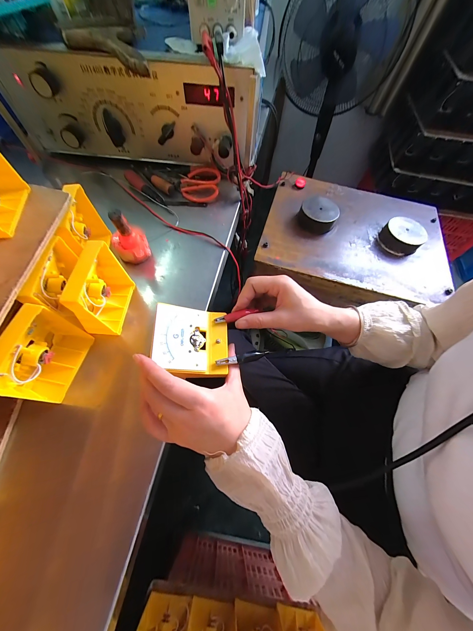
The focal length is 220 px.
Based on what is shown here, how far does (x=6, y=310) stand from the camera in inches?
7.72

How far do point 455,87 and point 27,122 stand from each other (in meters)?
1.25

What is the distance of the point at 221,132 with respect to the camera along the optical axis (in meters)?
0.40

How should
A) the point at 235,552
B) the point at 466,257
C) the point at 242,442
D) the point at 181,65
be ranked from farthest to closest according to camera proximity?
1. the point at 466,257
2. the point at 235,552
3. the point at 181,65
4. the point at 242,442

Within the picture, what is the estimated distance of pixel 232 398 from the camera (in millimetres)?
238

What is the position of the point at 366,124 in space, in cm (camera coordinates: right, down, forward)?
(65.7, -96.4, 111.1)

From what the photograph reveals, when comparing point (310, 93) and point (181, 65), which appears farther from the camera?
point (310, 93)

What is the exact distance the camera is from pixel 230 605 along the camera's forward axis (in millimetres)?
434

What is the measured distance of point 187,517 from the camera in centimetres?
81.7

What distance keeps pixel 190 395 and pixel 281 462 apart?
0.12 meters

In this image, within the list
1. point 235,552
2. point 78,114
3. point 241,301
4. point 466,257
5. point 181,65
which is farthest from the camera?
point 466,257

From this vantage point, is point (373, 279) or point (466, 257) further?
point (466, 257)

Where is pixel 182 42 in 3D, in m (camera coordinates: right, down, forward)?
(-0.087, -0.442, 0.357)

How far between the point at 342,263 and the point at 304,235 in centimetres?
11.9

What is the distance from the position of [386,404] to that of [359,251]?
35.2cm

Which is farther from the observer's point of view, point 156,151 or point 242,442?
point 156,151

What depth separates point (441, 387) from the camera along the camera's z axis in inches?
8.55

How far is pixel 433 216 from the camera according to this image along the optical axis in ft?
2.01

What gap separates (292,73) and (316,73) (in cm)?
9.6

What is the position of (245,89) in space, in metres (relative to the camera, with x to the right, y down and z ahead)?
(0.014, -0.358, 0.349)

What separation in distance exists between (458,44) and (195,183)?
3.422 feet

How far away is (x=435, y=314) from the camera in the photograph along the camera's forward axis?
0.31m

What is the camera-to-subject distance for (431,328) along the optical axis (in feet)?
1.02
